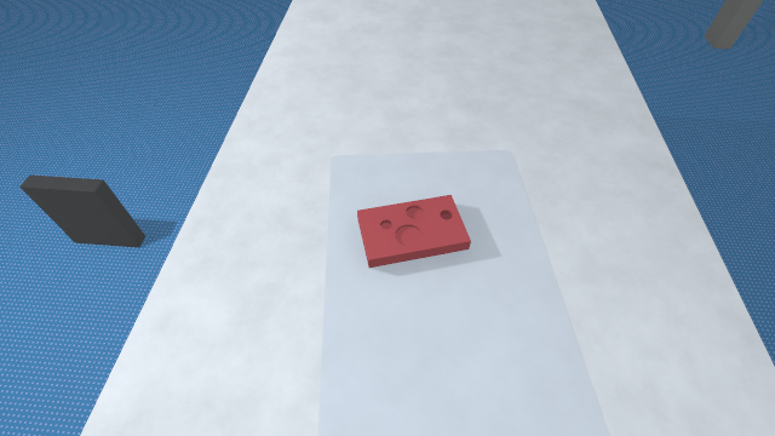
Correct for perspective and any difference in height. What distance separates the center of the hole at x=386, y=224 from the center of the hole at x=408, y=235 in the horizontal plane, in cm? 3.3
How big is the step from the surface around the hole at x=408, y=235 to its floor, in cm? 0.4
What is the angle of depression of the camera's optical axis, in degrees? 51
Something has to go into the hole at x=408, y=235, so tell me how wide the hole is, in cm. 3.4
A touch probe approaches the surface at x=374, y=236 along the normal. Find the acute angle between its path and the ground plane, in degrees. 90
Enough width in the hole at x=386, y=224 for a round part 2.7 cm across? no
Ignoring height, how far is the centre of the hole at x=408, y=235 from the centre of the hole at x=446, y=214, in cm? 6.0
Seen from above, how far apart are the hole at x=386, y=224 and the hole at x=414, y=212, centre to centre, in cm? 4.2
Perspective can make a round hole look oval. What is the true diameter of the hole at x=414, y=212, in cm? 2.3
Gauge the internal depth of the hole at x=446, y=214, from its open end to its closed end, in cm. 0.9
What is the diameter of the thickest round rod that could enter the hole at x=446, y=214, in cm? 1.6
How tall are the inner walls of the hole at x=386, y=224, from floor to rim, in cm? 0.6
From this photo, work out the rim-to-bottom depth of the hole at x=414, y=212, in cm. 0.5
